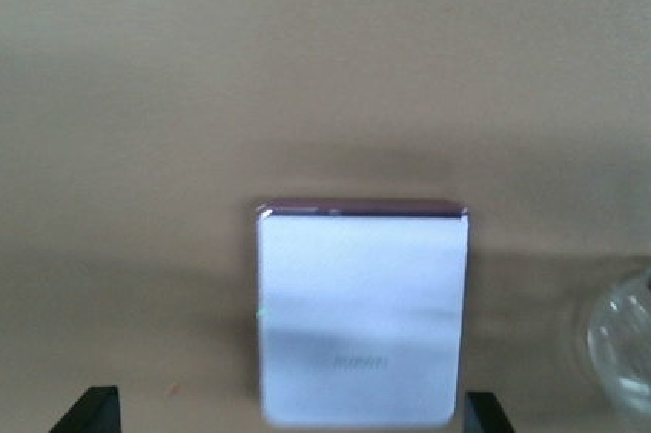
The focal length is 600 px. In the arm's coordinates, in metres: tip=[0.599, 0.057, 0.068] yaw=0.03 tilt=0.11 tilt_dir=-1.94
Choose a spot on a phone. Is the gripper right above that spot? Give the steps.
Phone: at (360, 314)
Going straight down, the gripper lands at: (312, 319)
Error right in the image ≈ 0.018 m
Error up in the image ≈ 0.001 m
Image right, in the arm's axes = (cos(yaw), sin(yaw)) = (cos(0.03), sin(0.03)) = (1.000, 0.030)
Image up, in the arm's axes = (-sin(yaw), cos(yaw)) = (-0.030, 1.000)
Move = error right × image right + error up × image up = 0.018 × (1.000, 0.030) + 0.001 × (-0.030, 1.000) = (0.018, 0.002) m
Goal = tip + move = (0.599, 0.057) + (0.018, 0.002) = (0.617, 0.059) m
Distance to move = √(0.018² + 0.002²) = 0.018 m
Lined up (within 0.02 m)? 0.018 < 0.02, so yes
